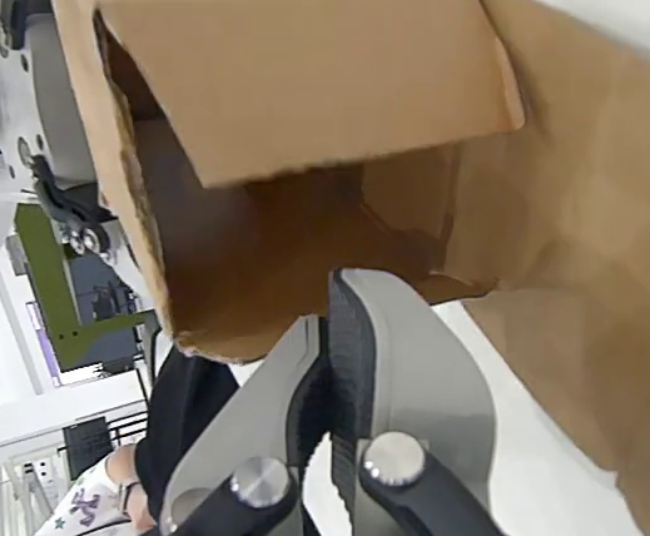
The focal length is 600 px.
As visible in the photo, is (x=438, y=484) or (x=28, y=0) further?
(x=28, y=0)

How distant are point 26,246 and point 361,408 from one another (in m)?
0.97

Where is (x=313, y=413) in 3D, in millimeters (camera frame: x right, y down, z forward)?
(-2, 26, 106)

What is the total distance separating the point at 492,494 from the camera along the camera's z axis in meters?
0.18

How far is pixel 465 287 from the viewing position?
155 mm

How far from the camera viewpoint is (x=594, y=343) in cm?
12.2

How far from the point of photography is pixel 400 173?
18.0 centimetres

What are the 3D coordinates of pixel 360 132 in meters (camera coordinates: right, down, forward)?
(0.007, -0.027, 0.118)

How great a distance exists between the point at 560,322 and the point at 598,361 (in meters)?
0.01

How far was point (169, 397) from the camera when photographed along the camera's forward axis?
61.0 centimetres

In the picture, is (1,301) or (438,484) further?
(1,301)

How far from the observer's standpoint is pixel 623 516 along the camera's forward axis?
12.8cm

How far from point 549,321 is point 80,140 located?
6.58 inches

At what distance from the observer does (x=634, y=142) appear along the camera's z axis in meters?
0.10

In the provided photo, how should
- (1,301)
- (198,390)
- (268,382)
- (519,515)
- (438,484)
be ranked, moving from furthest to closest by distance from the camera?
1. (1,301)
2. (198,390)
3. (519,515)
4. (268,382)
5. (438,484)

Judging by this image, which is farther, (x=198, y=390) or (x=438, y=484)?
(x=198, y=390)

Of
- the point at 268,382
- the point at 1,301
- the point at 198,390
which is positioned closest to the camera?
the point at 268,382

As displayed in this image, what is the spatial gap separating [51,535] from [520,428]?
3.172 ft

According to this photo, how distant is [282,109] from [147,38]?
0.03 meters

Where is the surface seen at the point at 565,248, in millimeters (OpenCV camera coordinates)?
(51, -5, 124)

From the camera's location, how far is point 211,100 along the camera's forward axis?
0.11 m

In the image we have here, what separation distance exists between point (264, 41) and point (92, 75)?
40 mm

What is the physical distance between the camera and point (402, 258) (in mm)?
177
